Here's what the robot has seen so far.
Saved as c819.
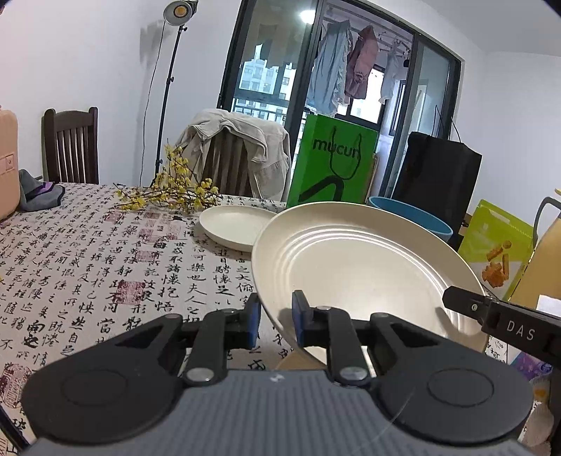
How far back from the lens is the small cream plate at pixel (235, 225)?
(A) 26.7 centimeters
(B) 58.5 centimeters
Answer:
(B)
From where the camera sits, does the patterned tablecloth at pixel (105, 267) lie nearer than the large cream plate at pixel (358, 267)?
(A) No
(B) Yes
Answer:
(A)
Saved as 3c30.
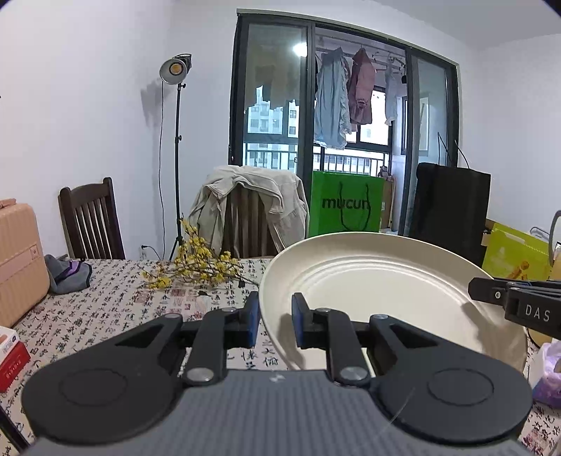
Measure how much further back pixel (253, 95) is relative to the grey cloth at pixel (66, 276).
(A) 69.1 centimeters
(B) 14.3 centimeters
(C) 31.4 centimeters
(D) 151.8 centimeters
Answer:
(D)
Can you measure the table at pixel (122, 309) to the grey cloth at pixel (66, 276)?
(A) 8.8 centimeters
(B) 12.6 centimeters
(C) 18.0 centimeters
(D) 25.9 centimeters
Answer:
(D)
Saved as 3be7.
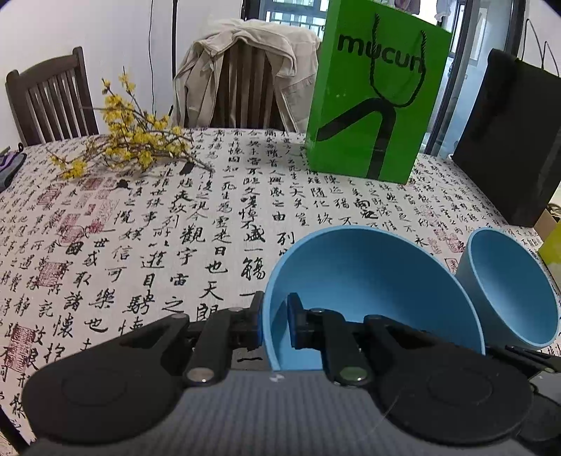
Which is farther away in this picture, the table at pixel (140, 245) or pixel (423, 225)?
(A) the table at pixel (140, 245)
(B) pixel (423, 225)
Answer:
(B)
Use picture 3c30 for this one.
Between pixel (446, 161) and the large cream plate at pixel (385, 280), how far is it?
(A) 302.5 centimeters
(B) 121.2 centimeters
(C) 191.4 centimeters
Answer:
(A)
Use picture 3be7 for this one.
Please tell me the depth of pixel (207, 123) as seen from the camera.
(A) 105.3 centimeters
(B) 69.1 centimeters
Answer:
(A)
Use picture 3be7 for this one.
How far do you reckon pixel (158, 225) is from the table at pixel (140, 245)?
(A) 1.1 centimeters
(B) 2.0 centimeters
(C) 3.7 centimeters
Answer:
(C)
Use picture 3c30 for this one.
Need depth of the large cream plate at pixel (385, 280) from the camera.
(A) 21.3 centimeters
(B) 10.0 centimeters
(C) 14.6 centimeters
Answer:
(A)
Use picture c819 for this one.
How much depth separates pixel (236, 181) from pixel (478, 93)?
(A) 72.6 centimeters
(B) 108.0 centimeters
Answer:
(A)
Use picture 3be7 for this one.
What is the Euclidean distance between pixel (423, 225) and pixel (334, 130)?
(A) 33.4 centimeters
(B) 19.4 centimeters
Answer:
(B)
